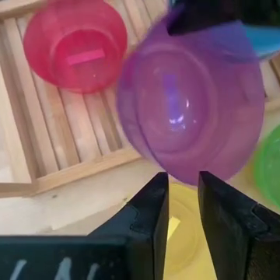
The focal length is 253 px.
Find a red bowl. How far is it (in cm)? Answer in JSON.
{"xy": [75, 45], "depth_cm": 33.3}
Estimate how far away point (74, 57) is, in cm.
33.0
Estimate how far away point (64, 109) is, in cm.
32.1
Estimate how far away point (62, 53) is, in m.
0.33
